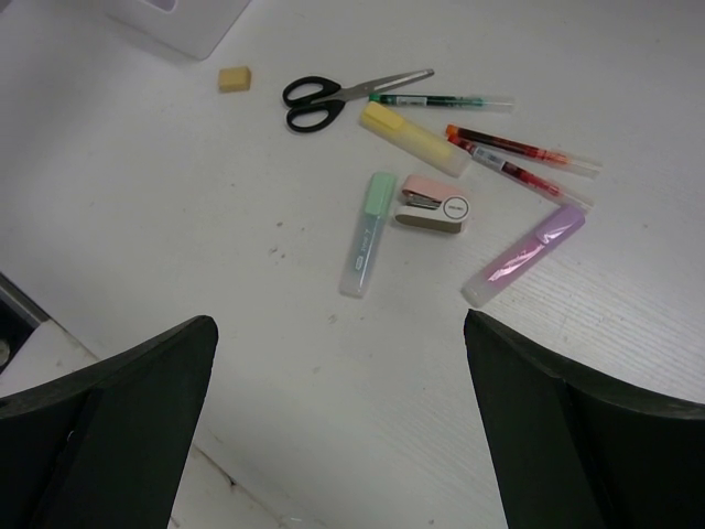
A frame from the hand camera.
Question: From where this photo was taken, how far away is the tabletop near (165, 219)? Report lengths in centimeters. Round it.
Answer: The range from the camera to the tabletop near (165, 219) is 45 centimeters.

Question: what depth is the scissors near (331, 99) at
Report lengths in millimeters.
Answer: The depth of the scissors near (331, 99) is 447 millimeters.

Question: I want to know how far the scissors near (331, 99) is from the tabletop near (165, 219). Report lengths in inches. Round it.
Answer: Between the scissors near (331, 99) and the tabletop near (165, 219), the distance is 8 inches.

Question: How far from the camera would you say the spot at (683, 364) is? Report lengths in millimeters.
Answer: The distance between the lens and the spot at (683, 364) is 334 millimeters.

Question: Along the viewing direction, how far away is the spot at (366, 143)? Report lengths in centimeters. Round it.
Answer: The spot at (366, 143) lies at roughly 43 centimeters from the camera.

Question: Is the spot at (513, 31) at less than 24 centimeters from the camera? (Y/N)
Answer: N

